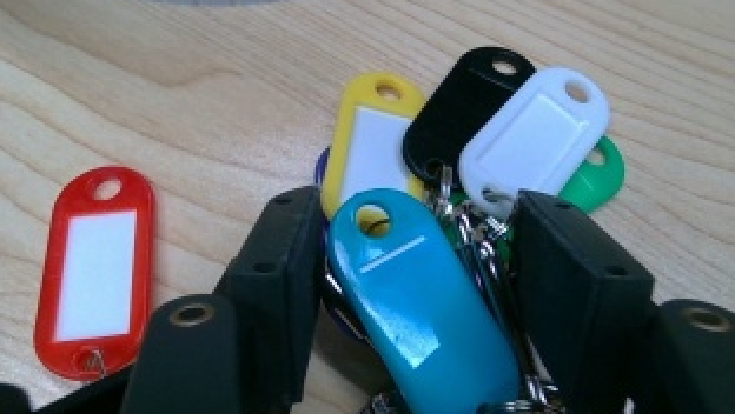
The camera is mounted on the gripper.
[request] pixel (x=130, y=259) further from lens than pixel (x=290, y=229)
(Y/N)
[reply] Y.
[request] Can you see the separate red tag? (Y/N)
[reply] Y.
